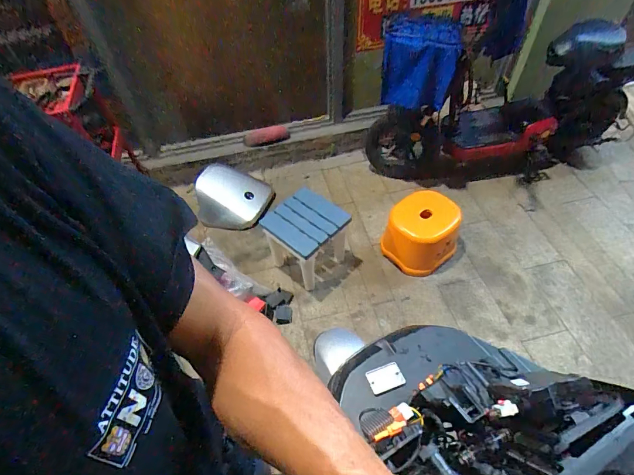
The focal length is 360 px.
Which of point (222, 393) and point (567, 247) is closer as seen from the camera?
point (222, 393)

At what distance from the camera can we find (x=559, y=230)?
1607 mm

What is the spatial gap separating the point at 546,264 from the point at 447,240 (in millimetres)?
453

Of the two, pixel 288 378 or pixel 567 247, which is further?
pixel 567 247

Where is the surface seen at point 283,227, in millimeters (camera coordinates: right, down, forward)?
(-122, -37, 1317)

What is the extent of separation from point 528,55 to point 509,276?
42.61 inches

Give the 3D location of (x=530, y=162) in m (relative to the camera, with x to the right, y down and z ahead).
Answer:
(1.070, -0.377, 1.823)

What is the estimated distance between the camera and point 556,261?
1.526m

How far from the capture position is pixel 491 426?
17.32 inches

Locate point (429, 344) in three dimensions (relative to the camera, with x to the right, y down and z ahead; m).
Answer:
(0.184, 0.176, 0.598)

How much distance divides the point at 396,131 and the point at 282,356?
1495mm

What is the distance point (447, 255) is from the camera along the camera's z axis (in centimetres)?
149.3

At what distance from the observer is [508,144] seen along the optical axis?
1.800 meters

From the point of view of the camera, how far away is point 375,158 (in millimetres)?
1791

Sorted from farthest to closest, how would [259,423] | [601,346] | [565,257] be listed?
[565,257] → [601,346] → [259,423]

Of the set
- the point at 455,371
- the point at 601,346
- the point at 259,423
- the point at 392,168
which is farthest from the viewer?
the point at 392,168

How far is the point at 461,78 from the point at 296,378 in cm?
150.6

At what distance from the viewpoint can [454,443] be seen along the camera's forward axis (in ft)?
1.421

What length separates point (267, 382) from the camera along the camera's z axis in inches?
11.43

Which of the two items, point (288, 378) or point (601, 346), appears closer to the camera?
point (288, 378)

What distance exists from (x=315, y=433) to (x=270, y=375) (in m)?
0.055

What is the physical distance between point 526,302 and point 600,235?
1.769ft

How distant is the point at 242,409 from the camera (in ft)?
0.946
